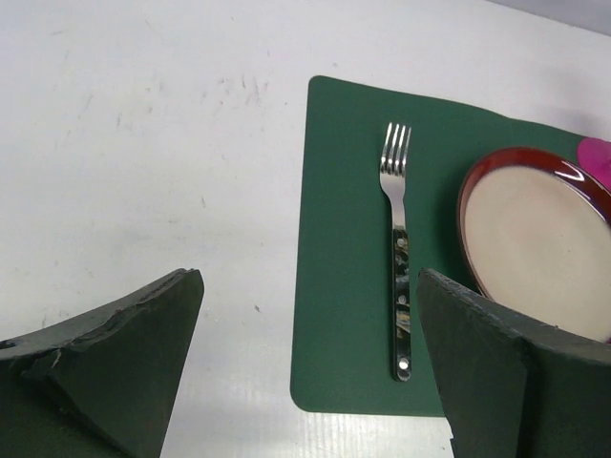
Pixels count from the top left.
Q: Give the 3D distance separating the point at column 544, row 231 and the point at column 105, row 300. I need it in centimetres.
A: 36.7 cm
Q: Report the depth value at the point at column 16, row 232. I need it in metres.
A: 0.246 m
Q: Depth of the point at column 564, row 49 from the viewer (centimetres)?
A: 49.2 cm
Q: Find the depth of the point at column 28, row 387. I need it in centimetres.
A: 6.0 cm
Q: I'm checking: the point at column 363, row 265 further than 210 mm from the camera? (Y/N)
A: Y
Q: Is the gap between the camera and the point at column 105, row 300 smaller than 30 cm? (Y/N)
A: Y
